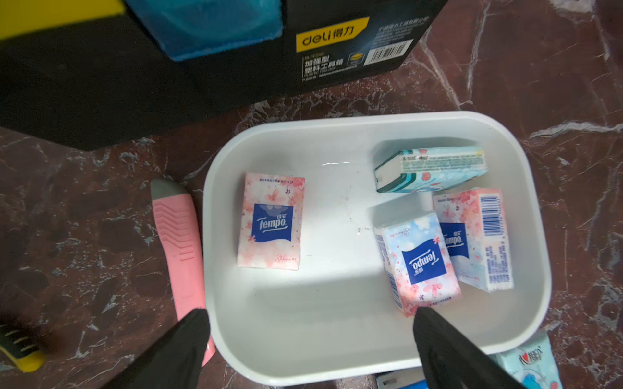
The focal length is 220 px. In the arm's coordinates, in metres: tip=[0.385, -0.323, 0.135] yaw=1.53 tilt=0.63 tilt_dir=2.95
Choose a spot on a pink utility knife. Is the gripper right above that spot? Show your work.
Pink utility knife: pixel (174, 207)
Going straight down, the gripper lands at: (298, 269)
Error right in the image ≈ -0.112 m
Error up in the image ≈ 0.054 m
Image right, in the arm's axes = (cos(yaw), sin(yaw)) = (cos(1.53), sin(1.53)) = (0.041, 0.999)
Image up, in the arm's axes = (-sin(yaw), cos(yaw)) = (-0.999, 0.041)
Move = error right × image right + error up × image up = -0.112 × (0.041, 0.999) + 0.054 × (-0.999, 0.041) = (-0.059, -0.110) m
Goal = tip + move = (0.385, -0.323) + (-0.059, -0.110) = (0.326, -0.433) m
Length of the move = √((-0.059)² + (-0.110)²) = 0.125 m
Lined up (within 0.02 m)? 0.125 ≥ 0.02, so no
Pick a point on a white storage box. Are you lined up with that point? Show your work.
White storage box: pixel (310, 324)
Going straight down, the gripper lands at: (298, 269)
Error right in the image ≈ 0.010 m
Error up in the image ≈ -0.041 m
Image right, in the arm's axes = (cos(yaw), sin(yaw)) = (cos(1.53), sin(1.53)) = (0.041, 0.999)
Image up, in the arm's axes = (-sin(yaw), cos(yaw)) = (-0.999, 0.041)
Move = error right × image right + error up × image up = 0.010 × (0.041, 0.999) + (-0.041) × (-0.999, 0.041) = (0.041, 0.008) m
Goal = tip + move = (0.385, -0.323) + (0.041, 0.008) = (0.426, -0.315) m
Length of the move = √(0.041² + 0.008²) = 0.042 m
Lined up (within 0.02 m)? 0.042 ≥ 0.02, so no
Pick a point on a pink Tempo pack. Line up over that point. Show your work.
Pink Tempo pack: pixel (269, 246)
Going straight down, the gripper lands at: (298, 269)
Error right in the image ≈ -0.026 m
Error up in the image ≈ 0.023 m
Image right, in the arm's axes = (cos(yaw), sin(yaw)) = (cos(1.53), sin(1.53)) = (0.041, 0.999)
Image up, in the arm's axes = (-sin(yaw), cos(yaw)) = (-0.999, 0.041)
Move = error right × image right + error up × image up = -0.026 × (0.041, 0.999) + 0.023 × (-0.999, 0.041) = (-0.024, -0.025) m
Goal = tip + move = (0.385, -0.323) + (-0.024, -0.025) = (0.361, -0.348) m
Length of the move = √((-0.024)² + (-0.025)²) = 0.035 m
Lined up before the move (within 0.02 m)? 0.035 ≥ 0.02, so no
